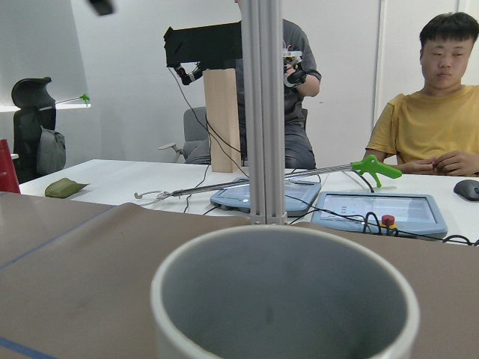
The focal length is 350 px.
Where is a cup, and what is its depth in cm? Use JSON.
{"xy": [265, 291], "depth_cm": 14.9}
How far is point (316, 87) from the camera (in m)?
1.686
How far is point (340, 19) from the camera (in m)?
2.233
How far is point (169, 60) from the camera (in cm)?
133.9
